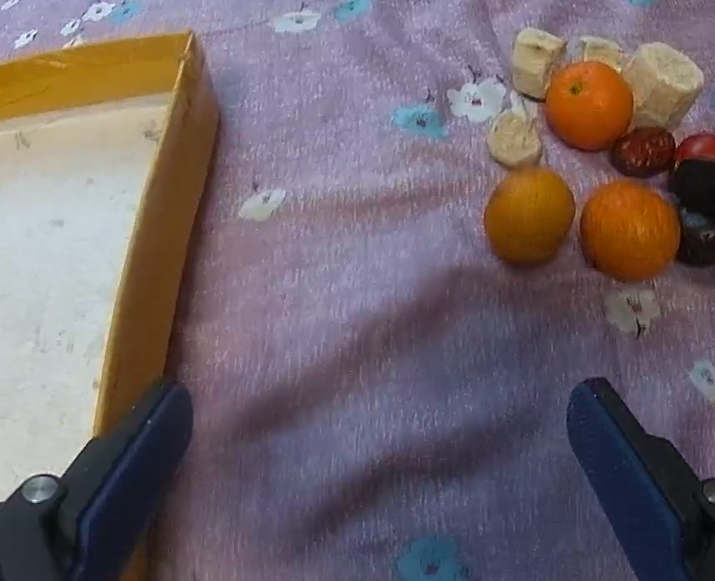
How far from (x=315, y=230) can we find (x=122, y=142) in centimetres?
11.1

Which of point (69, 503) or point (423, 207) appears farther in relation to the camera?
point (423, 207)

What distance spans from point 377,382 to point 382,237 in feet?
0.171

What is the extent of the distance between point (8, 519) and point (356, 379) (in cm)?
11.3

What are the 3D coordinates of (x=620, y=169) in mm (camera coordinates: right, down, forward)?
(102, -45, 176)

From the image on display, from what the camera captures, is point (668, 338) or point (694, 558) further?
point (668, 338)

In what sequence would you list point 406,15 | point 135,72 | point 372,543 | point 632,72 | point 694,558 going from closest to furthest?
point 694,558 → point 372,543 → point 632,72 → point 135,72 → point 406,15

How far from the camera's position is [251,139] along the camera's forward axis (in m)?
0.211

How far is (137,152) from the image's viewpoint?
213mm

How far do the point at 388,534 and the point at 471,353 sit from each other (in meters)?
0.062

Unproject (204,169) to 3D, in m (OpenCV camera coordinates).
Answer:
(-0.062, -0.048, 0.196)

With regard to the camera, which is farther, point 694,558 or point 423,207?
point 423,207

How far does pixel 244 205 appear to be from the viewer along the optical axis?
193mm

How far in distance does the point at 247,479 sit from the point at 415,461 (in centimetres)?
5.2

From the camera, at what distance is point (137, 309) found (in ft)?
0.476

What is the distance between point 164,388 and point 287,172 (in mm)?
116

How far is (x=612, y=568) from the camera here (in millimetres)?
124

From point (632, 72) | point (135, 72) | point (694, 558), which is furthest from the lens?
point (135, 72)

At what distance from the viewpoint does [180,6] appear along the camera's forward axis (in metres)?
0.268

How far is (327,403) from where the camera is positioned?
0.158 m

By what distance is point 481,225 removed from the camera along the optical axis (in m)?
0.177

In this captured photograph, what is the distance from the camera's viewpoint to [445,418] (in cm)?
15.2

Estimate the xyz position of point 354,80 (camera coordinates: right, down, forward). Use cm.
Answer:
(-0.2, -9.4, 21.6)
